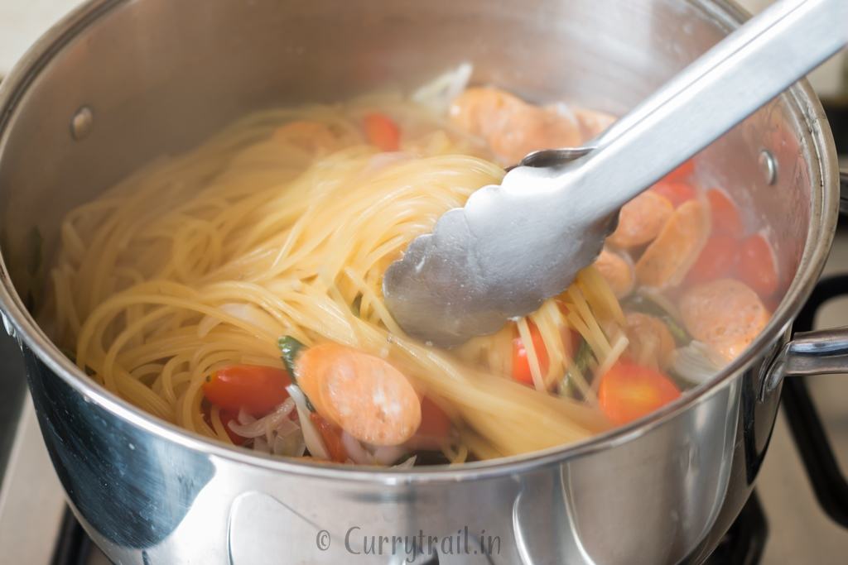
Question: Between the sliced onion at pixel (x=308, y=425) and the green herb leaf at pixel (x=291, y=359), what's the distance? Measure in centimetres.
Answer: 2.5

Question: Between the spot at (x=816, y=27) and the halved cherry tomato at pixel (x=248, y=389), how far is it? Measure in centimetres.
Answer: 18.4

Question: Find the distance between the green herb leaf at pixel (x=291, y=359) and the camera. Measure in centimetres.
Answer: 39.5

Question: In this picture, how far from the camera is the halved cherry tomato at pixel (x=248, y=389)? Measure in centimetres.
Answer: 39.0

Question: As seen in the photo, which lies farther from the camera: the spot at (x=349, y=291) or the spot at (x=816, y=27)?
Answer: spot at (x=349, y=291)

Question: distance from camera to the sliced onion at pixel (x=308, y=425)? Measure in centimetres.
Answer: 37.8

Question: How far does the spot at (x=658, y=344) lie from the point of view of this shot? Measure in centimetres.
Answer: 41.2

